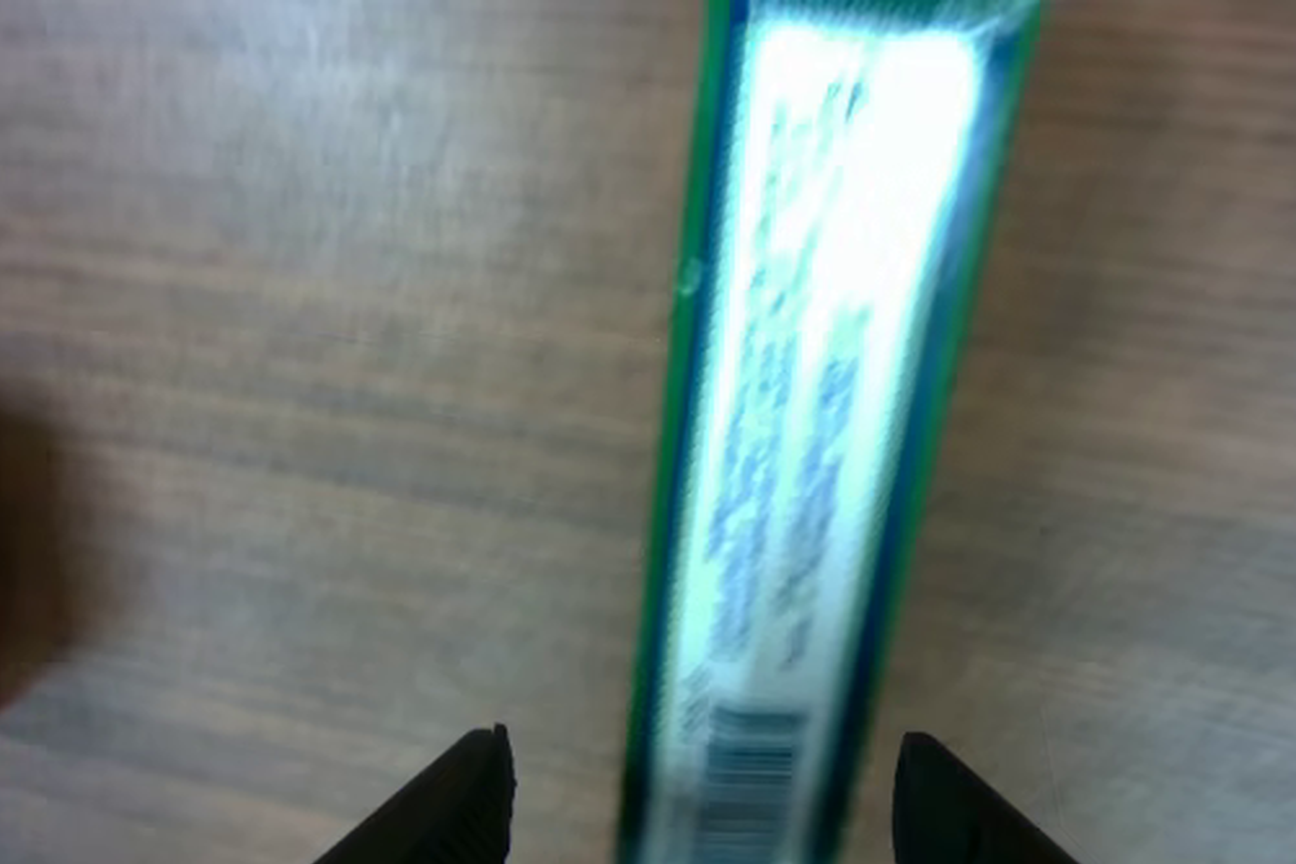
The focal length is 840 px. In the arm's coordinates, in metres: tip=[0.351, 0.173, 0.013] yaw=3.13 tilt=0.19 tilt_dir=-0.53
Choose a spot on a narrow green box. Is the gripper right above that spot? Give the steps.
Narrow green box: pixel (860, 91)
Spot straight below the gripper: (698, 771)
Gap right in the image ≈ 0.013 m
Gap up in the image ≈ 0.069 m
Image right, in the arm's axes = (cos(yaw), sin(yaw)) = (cos(3.13), sin(3.13)) = (-1.000, 0.012)
Image up, in the arm's axes = (-sin(yaw), cos(yaw)) = (-0.012, -1.000)
Move = gap right × image right + gap up × image up = 0.013 × (-1.000, 0.012) + 0.069 × (-0.012, -1.000) = (-0.014, -0.069) m
Goal = tip + move = (0.351, 0.173) + (-0.014, -0.069) = (0.337, 0.104) m
Length of the move = √((-0.014)² + (-0.069)²) = 0.070 m
Lined up (within 0.02 m)? 0.070 ≥ 0.02, so no
